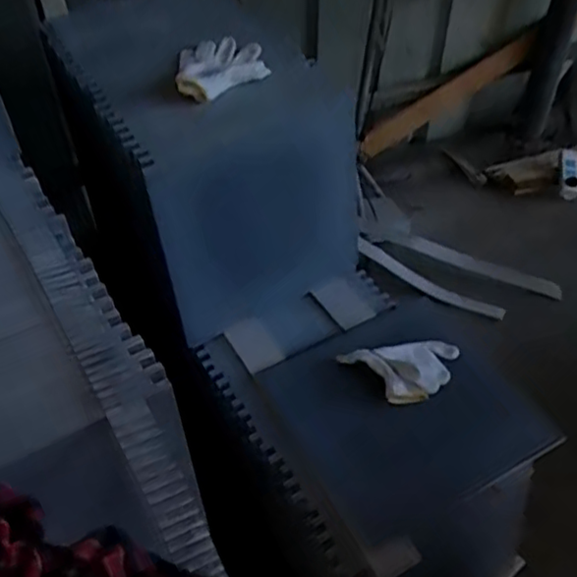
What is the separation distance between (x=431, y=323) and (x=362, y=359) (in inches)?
34.03

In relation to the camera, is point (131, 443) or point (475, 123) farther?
point (475, 123)

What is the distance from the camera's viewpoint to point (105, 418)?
1.956 feet

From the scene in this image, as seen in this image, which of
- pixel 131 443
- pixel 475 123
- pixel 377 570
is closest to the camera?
pixel 131 443

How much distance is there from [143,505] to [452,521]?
16.42 inches

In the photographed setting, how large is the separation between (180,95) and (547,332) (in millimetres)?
1569

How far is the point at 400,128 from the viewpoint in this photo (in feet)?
6.160

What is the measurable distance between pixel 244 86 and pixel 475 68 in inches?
46.32

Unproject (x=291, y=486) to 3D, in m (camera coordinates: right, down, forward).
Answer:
(0.004, 0.258, 0.875)

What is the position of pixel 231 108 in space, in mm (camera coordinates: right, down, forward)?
(-77, -242, 912)

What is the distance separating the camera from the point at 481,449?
0.908 m

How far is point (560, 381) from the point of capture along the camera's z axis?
2.009 m

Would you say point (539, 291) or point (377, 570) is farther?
point (539, 291)

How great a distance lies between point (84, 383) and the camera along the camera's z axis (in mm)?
621

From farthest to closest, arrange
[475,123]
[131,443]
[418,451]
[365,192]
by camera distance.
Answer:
1. [475,123]
2. [365,192]
3. [418,451]
4. [131,443]

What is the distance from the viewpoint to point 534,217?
6.531ft

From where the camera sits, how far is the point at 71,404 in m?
0.609

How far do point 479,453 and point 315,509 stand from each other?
0.771 feet

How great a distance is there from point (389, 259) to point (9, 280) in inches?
46.36

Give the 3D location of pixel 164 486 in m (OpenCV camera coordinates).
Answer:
(-0.106, 0.169, 0.573)

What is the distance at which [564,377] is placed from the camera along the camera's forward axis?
2010 mm

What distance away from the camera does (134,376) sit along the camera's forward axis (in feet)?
2.047

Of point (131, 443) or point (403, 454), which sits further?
point (403, 454)
